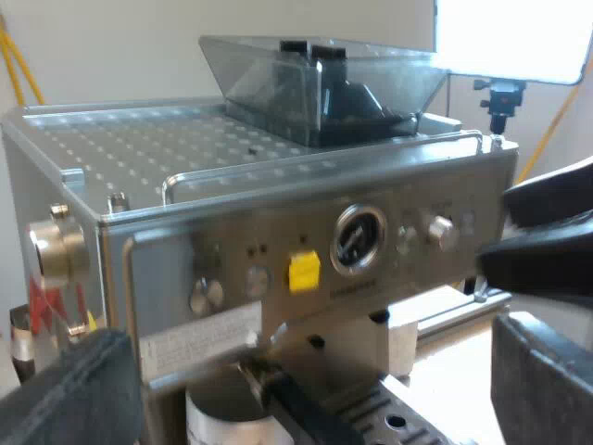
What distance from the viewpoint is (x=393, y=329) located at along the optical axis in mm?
643

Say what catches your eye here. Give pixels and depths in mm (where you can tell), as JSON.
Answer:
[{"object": "espresso machine", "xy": [278, 250], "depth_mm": 308}, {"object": "yellow button", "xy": [304, 271], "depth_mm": 321}, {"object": "pale mug", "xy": [218, 417], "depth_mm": 391}, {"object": "gauge", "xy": [358, 239], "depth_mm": 349}, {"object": "tripod", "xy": [500, 97]}]

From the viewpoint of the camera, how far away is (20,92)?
78.7 cm

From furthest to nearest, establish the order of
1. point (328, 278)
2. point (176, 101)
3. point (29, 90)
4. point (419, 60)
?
1. point (29, 90)
2. point (176, 101)
3. point (419, 60)
4. point (328, 278)

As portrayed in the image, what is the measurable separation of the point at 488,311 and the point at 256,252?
60.5 centimetres

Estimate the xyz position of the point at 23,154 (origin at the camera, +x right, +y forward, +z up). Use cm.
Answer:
(-17.3, 35.0, 5.1)

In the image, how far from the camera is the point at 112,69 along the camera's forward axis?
838 mm

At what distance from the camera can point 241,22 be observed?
0.91 meters

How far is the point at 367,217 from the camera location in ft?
1.13

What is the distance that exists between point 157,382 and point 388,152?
0.20 meters

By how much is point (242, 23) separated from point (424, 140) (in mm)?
620

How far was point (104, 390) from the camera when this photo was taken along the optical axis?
10.1cm

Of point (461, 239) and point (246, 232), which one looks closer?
point (246, 232)

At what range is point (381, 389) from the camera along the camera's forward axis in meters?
0.57

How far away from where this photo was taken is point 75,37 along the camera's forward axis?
0.80 meters

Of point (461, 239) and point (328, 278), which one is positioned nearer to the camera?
point (328, 278)

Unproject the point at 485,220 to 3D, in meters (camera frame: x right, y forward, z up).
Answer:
(0.135, 0.421, 0.012)

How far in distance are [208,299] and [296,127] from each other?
15.6 centimetres
